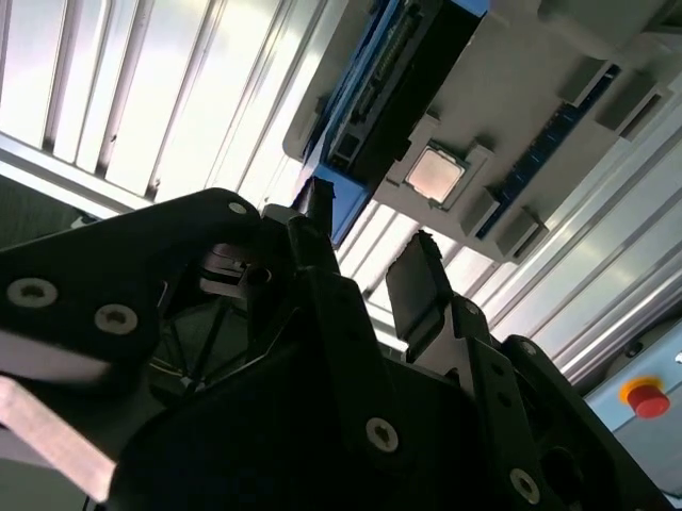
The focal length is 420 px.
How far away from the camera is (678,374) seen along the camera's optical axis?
1.221 ft

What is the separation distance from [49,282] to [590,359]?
1.546 feet

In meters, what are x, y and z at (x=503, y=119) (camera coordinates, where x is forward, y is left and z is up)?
(0.290, -0.113, 0.092)

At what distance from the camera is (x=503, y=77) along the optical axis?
0.275 metres

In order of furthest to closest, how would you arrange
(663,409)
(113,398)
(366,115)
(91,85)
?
(663,409), (91,85), (366,115), (113,398)

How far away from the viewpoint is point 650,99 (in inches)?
10.16

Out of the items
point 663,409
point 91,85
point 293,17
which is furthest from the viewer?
point 663,409

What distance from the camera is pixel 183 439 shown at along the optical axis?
2.28 inches

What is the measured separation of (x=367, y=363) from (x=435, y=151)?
24.8 centimetres

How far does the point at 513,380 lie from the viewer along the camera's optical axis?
3.58 inches

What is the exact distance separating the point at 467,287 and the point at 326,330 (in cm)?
32.1

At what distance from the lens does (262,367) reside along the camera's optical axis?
7.4cm

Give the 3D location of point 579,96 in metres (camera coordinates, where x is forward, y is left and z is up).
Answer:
(0.260, -0.149, 0.098)

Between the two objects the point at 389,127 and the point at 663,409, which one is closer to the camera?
the point at 389,127

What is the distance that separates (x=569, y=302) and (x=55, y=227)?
1.448 meters

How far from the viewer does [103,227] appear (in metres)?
0.081

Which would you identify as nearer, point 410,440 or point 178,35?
point 410,440

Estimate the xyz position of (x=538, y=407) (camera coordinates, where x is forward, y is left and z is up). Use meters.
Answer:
(0.102, -0.048, -0.037)

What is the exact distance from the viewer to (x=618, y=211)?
33.3 cm

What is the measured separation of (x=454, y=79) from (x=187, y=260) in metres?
0.245

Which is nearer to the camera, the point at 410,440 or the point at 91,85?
the point at 410,440

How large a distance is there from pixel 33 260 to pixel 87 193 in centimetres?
31.5

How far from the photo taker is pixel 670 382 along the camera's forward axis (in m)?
0.377
